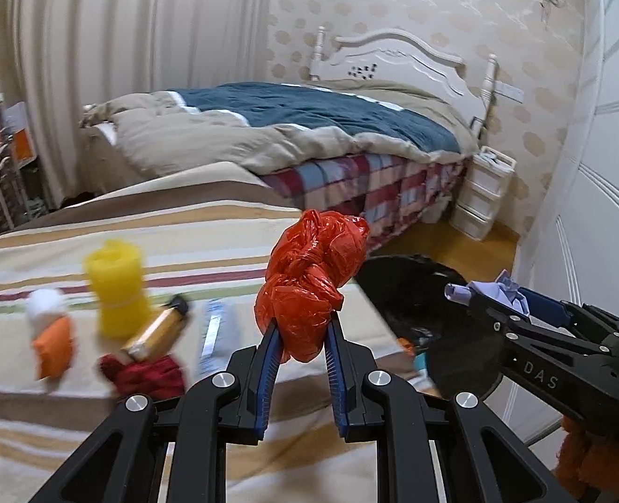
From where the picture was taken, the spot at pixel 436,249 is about 1549 mm away.
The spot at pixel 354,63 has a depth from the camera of 2039 mm.
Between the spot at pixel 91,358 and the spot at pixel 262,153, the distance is 415 mm.
